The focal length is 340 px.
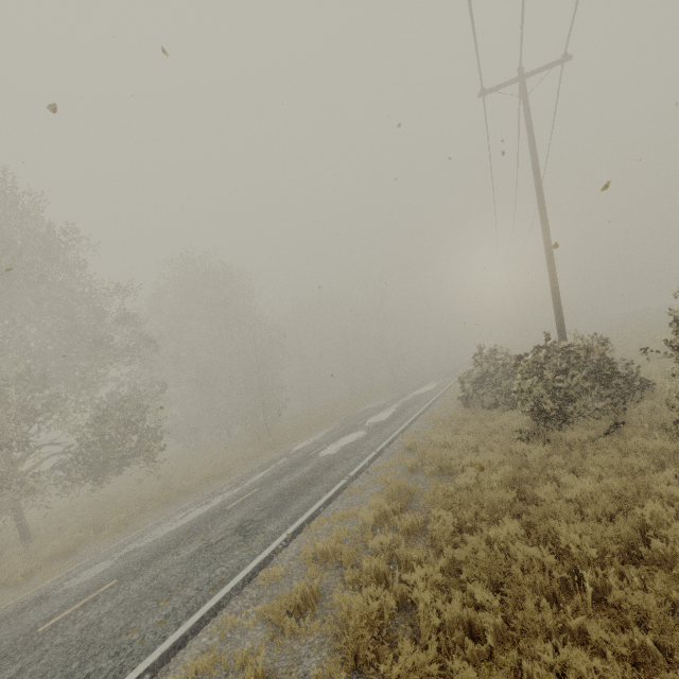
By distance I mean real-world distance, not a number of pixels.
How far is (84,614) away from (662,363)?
20.4 metres

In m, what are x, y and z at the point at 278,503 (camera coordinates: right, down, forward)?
(-1.86, 5.00, 10.36)

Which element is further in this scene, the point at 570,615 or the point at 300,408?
the point at 300,408

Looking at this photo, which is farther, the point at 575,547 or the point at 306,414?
the point at 306,414

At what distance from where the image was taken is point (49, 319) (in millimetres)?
17766

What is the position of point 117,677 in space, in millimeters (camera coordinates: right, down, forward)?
(-3271, 4973, 4996)

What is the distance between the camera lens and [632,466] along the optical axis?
6793 millimetres

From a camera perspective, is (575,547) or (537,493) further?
(537,493)

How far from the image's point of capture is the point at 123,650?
552 centimetres

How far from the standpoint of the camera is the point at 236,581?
6723 millimetres

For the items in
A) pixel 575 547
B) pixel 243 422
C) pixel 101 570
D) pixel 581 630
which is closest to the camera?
pixel 581 630

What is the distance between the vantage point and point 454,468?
9516 millimetres

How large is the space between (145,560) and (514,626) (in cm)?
875

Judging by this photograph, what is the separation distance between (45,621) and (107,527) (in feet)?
26.6

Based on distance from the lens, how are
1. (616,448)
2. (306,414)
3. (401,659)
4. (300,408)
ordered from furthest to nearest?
(300,408), (306,414), (616,448), (401,659)

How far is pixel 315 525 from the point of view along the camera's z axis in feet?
27.1

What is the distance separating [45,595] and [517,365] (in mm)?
14042

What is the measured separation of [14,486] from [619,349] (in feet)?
95.8

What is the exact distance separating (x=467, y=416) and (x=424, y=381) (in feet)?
64.7

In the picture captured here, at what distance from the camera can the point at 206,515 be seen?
11.2 meters

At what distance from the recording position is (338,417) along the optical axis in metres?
27.7

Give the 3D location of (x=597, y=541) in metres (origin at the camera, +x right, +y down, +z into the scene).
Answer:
(3.55, 2.78, 4.67)

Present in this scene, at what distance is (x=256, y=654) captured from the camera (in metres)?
4.90
